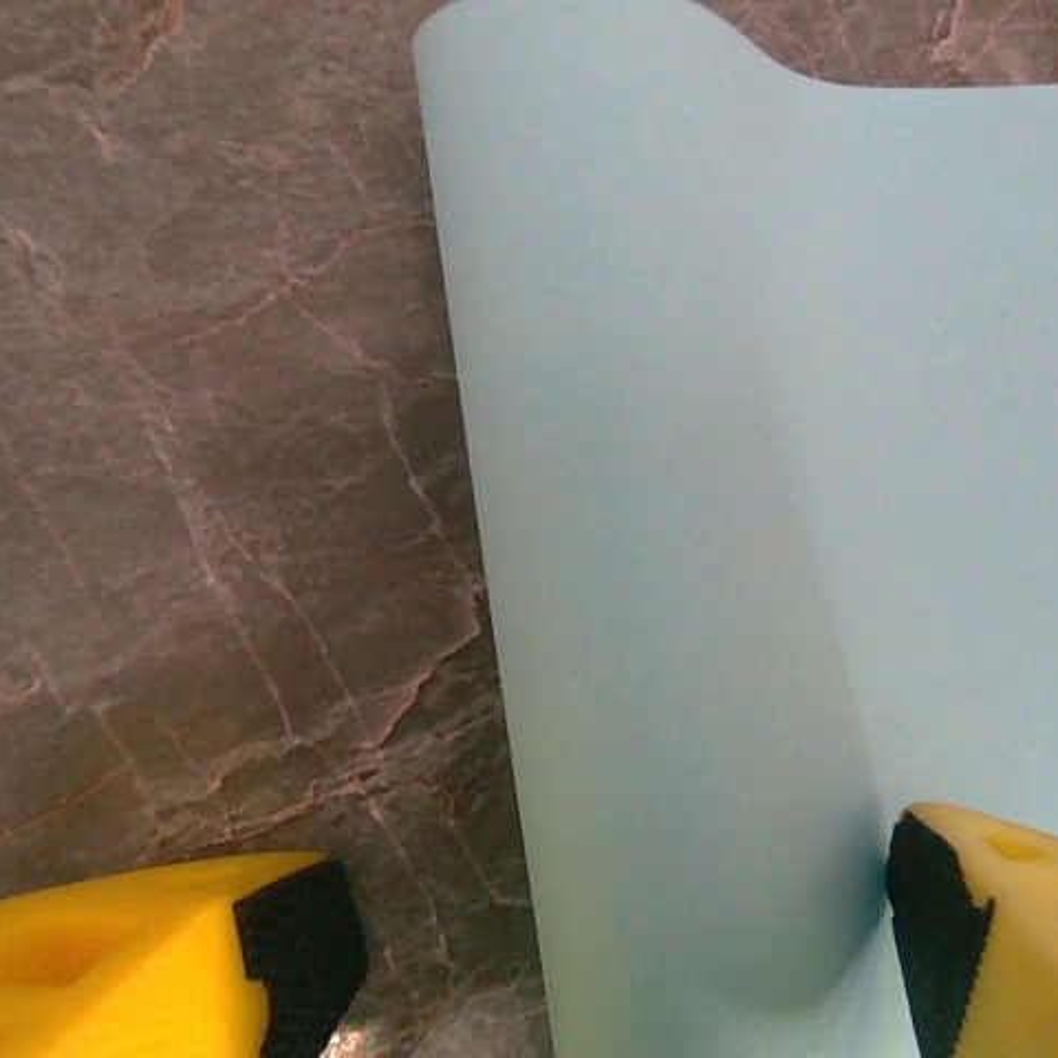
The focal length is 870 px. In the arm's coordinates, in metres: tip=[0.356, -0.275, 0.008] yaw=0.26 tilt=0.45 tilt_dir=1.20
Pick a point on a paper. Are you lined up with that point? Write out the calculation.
Paper: at (799, 340)
Going straight down, the gripper lands at: (595, 852)
Error right in the picture ≈ 0.024 m
Error up in the picture ≈ 0.055 m
Picture right, in the arm's axes = (cos(yaw), sin(yaw)) = (cos(0.26), sin(0.26)) = (0.966, 0.257)
Picture up, in the arm's axes = (-sin(yaw), cos(yaw)) = (-0.257, 0.966)
Move = error right · picture right + error up · picture up = 0.024 · (0.966, 0.257) + 0.055 · (-0.257, 0.966) = (0.009, 0.059) m
Target = tip + move = (0.356, -0.275) + (0.009, 0.059) = (0.365, -0.216) m
Distance to move = √(0.009² + 0.059²) = 0.060 m
Lined up (within 0.02 m)? 0.060 ≥ 0.02, so no
